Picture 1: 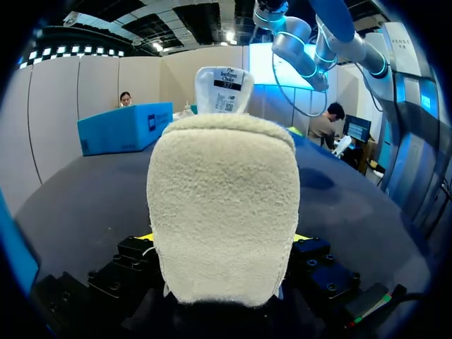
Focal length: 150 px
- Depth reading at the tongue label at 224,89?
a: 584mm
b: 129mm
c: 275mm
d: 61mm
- b: 129mm
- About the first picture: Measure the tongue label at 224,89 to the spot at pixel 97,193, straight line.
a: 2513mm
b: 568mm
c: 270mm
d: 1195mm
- c: 270mm
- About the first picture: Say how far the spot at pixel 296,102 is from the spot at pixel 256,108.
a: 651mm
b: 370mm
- a: 651mm
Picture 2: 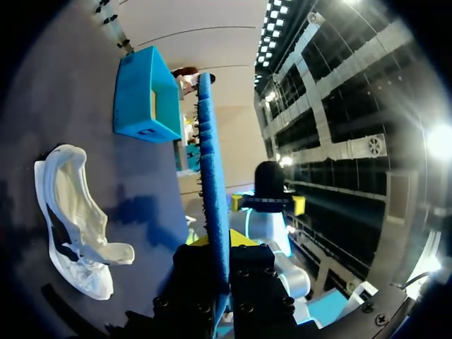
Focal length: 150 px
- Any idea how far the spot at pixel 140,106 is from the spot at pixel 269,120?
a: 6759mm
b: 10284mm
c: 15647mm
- a: 6759mm
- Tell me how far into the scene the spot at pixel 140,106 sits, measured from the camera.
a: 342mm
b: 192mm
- a: 342mm
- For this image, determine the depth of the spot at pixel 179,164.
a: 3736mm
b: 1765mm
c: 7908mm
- b: 1765mm
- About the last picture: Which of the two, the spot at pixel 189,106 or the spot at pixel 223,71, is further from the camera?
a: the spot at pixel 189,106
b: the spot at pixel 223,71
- a: the spot at pixel 189,106
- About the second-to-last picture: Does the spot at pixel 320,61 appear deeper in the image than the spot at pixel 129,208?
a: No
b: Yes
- b: Yes
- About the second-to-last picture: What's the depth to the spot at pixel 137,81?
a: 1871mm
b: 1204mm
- a: 1871mm
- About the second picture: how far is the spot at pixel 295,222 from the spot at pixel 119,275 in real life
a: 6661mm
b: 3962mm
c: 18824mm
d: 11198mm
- a: 6661mm
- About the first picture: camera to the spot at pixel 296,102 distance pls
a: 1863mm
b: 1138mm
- a: 1863mm
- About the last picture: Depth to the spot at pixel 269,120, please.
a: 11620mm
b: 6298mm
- b: 6298mm
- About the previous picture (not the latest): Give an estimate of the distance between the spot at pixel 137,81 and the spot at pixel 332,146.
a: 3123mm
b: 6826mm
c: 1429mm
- a: 3123mm
